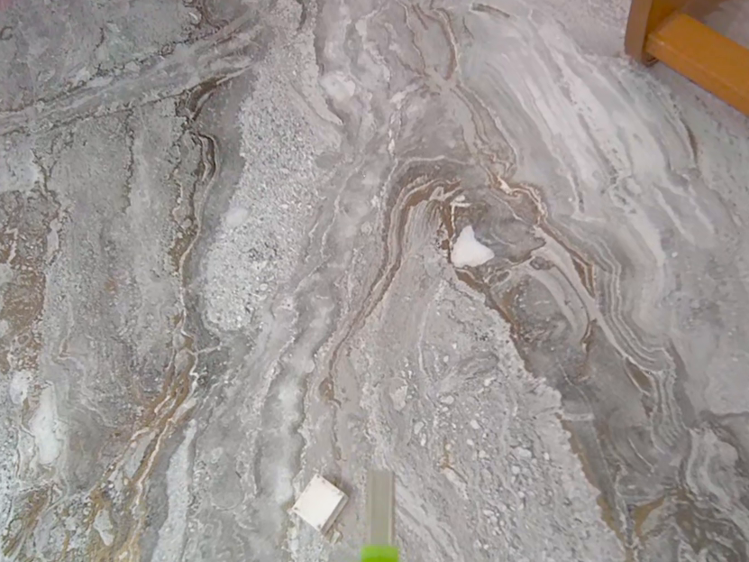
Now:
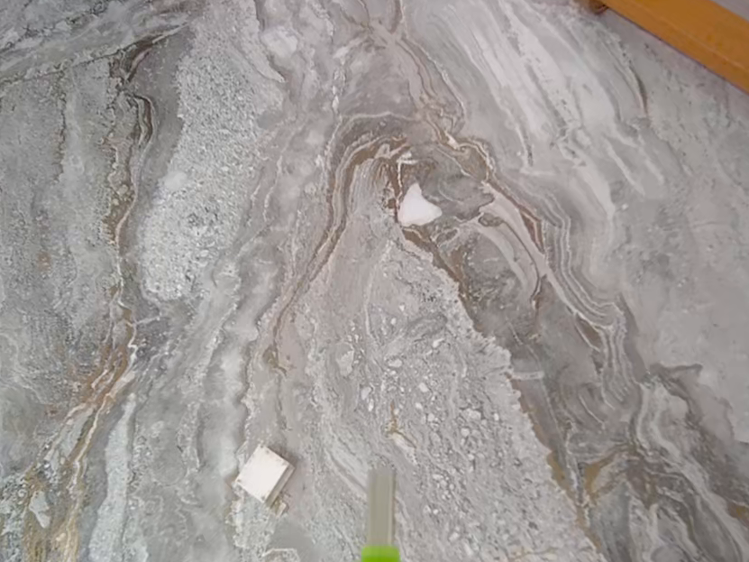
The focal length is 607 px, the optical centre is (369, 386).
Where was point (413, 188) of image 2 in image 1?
[466, 231]
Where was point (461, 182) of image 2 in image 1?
[513, 226]
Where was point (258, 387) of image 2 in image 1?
[314, 418]
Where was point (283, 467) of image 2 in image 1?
[338, 497]
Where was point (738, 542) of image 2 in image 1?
out of view
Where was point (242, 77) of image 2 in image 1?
[301, 118]
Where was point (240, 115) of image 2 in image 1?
[299, 156]
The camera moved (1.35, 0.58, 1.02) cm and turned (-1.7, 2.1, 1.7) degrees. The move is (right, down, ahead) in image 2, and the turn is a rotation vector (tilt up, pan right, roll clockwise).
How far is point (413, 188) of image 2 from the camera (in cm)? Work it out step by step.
Match in image 1: (466, 231)
Lens distortion: small, but non-square pixels can throw off triangulation
Estimated depth ≈ 28.0 cm
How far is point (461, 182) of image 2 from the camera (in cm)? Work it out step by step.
Match in image 1: (513, 226)
Lens distortion: small, but non-square pixels can throw off triangulation
Estimated depth ≈ 27.6 cm
